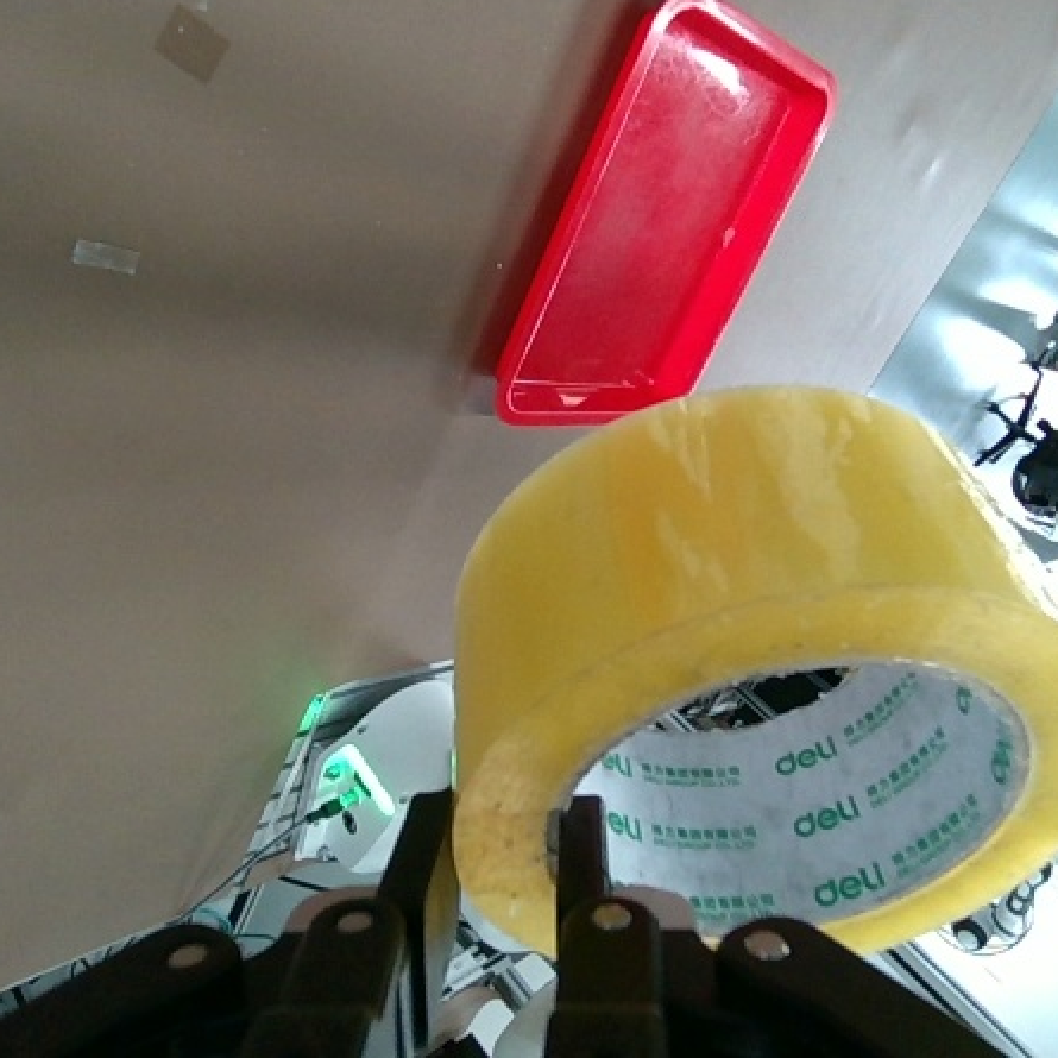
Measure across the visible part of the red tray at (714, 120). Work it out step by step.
Actual span ≈ 34.5 cm
Opposite edges: (578, 422), (756, 25)
Span in pixels = √((756 − 578)² + (422 − 25)²) = 435 px
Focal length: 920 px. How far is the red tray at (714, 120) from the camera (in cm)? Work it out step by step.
Distance = focal length × actual span / span in pixels = 920 × 34.5 / 435 = 73.0 cm
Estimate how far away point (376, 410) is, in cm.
67.3
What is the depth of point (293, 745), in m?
0.853
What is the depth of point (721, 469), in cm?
13.6
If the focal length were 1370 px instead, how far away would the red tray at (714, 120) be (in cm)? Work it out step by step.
Distance = focal length × actual span / span in pixels = 1370 × 34.5 / 435 = 108.7 cm
